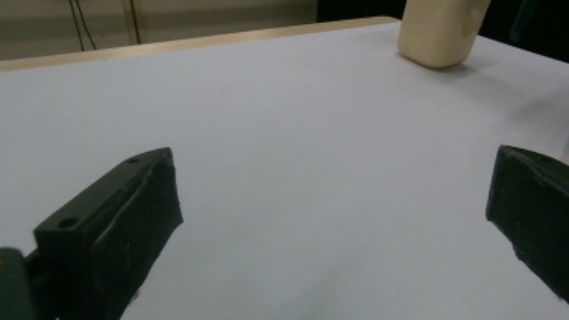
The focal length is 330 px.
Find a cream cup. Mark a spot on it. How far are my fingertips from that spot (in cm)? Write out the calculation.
Where the fingertips would meet: pixel (327, 160), depth ~ 11.4 cm
Cream cup: pixel (445, 18), depth ~ 39.9 cm
Forward = object depth - fingertip depth = 39.9 - 11.4 = 28.5 cm
Right of the fingertips ~ 16.8 cm
Down from the fingertips ~ -15.3 cm
Straight-line distance = sqrt(forward**2 + right**2 + down**2) = sqrt(28.5**2 + 16.8**2 + (-15.3)**2) = 36.4 cm
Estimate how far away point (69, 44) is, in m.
1.242
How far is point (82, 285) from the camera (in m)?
0.057
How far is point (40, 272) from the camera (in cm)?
5.6
